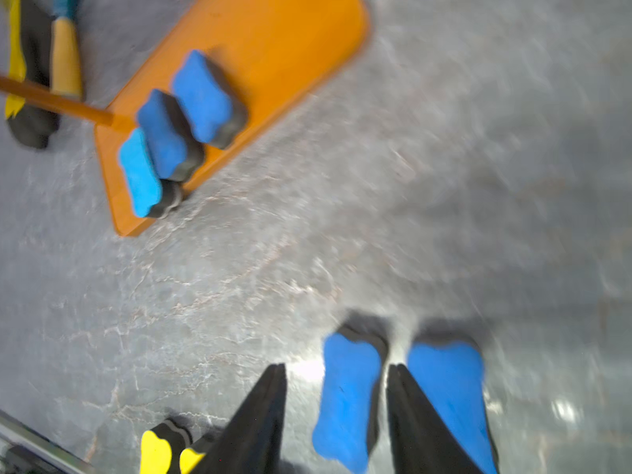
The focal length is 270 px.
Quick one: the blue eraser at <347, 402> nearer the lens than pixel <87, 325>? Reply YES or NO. YES.
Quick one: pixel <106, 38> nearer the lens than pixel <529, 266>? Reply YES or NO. NO.
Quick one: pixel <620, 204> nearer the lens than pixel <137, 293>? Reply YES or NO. YES.
